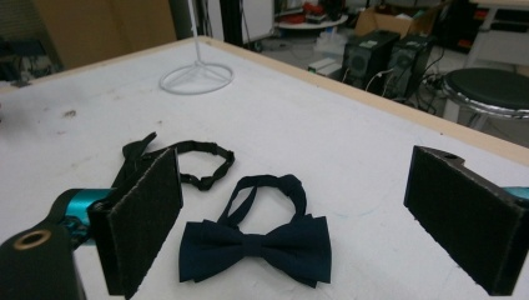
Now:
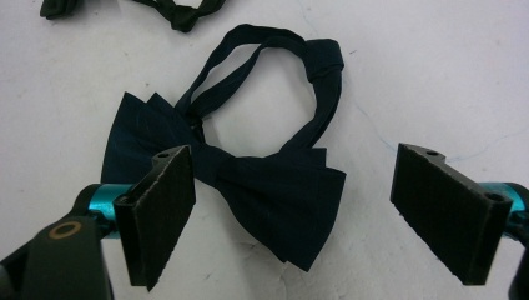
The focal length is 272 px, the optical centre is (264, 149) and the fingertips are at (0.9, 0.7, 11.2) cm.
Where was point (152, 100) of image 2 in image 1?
[206, 221]
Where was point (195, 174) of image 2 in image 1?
[246, 253]
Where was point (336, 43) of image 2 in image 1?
[293, 175]
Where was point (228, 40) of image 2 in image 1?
[238, 185]
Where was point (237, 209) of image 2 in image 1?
[277, 263]
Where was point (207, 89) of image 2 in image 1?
[234, 211]
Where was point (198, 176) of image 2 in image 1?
[249, 254]
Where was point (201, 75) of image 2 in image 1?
[228, 205]
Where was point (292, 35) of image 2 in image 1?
[270, 176]
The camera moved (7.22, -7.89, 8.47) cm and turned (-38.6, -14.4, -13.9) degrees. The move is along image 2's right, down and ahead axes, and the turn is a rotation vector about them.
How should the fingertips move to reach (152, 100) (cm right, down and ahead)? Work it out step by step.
Match in image 1: (206, 221)
Lens distortion: small
Without the rotation = (206, 221) rotated by (38.6, 14.4, 13.9) degrees = (283, 22)
Shift in x = 283 − 152 = 131 px
Pixels from centre = 283 − 264 = 19 px
Depth = (focal length × move right − pixels from centre × move ahead) / shift = (272 × 7.22 − 19 × 8.47) / 131 = (1963.84 − 160.93) / 131 = 1802.91 / 131 = 13.8 cm
Right of the camera = (x − centre x) × depth / focal length = (152 − 264) × 13.8 / 272 = -5.7 cm
Down from the camera = (y − centre y) × depth / focal length = (100 − 149) × 13.8 / 272 = -2.5 cm
Offset = (right, down, depth) − fingertips = (-5.7, -2.5, 13.8) − (0.9, 0.7, 11.2) = (-6.6, -3.2, 2.6) cm
Would the fingertips close on that exact spot? no
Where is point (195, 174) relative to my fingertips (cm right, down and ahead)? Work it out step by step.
Match in image 1: (246, 253)
Lens distortion: small
Without the rotation = (246, 253) rotated by (38.6, 14.4, 13.9) degrees = (315, 65)
Shift in x = 315 − 195 = 120 px
Pixels from centre = 315 − 264 = 51 px
Depth = (focal length × move right − pixels from centre × move ahead) / shift = (272 × 7.22 − 51 × 8.47) / 120 = (1963.84 − 431.97) / 120 = 1531.87 / 120 = 12.8 cm
Right of the camera = (x − centre x) × depth / focal length = (195 − 264) × 12.8 / 272 = -3.2 cm
Down from the camera = (y − centre y) × depth / focal length = (174 − 149) × 12.8 / 272 = 1.2 cm
Offset = (right, down, depth) − fingertips = (-3.2, 1.2, 12.8) − (0.9, 0.7, 11.2) = (-4.1, 0.5, 1.6) cm
Would the fingertips close on that exact spot? maybe
